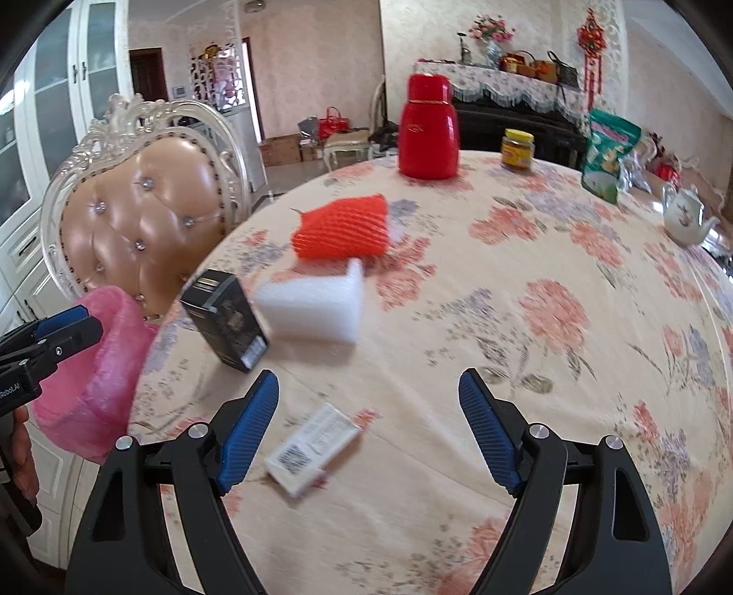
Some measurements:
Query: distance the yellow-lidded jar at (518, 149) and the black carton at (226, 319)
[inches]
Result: 28.9 inches.
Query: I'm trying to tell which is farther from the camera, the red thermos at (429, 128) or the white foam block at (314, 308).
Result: The red thermos.
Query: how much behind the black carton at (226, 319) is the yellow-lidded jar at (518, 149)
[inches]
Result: 14.7 inches.
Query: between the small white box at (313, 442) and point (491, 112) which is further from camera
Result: Point (491, 112).
